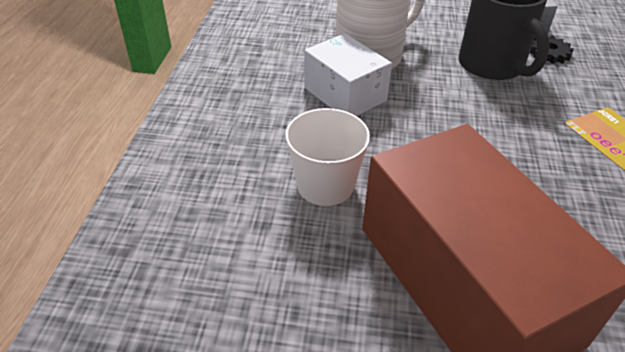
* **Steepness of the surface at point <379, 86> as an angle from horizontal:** 90 deg
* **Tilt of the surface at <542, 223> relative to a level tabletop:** 0 deg
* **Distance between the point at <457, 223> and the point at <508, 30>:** 26.9 cm
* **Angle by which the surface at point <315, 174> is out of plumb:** 9 deg
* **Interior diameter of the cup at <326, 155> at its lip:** 5.8 cm
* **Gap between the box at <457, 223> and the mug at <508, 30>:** 15.8 cm
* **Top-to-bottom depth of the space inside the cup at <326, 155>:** 4.5 cm
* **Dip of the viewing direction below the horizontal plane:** 44 deg
